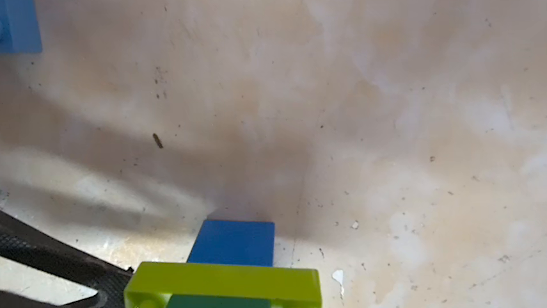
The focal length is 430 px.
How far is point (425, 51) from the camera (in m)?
0.166
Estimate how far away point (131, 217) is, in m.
0.195
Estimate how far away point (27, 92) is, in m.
0.182
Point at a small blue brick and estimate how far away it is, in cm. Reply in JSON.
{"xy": [237, 243], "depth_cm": 17.7}
